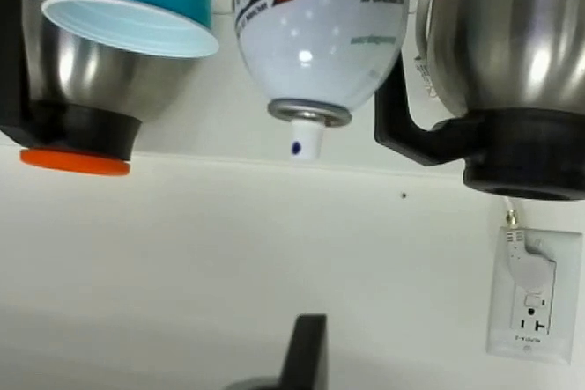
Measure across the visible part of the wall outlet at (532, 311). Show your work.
True span ~ 11.3 cm
Opposite edges: (528, 358), (540, 231)
Span in pixels = sqrt((540 - 528)**2 + (358 - 231)**2) = 128 px
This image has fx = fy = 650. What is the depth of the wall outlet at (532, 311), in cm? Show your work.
Distance from the camera = focal length * true span / span in pixels = 650 * 11.3 / 128 = 57.4 cm
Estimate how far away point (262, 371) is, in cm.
64.9
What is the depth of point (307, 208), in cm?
64.1
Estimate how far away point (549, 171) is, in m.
0.410
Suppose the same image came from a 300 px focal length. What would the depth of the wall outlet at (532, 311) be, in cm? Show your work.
Distance from the camera = focal length * true span / span in pixels = 300 * 11.3 / 128 = 26.5 cm
